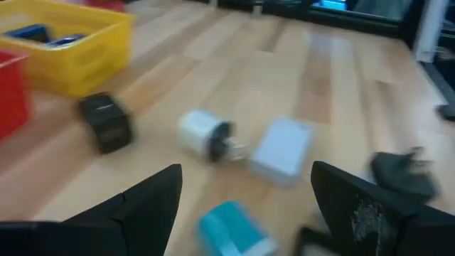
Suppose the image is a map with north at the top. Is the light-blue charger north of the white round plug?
no
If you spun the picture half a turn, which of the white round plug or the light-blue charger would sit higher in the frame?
the light-blue charger
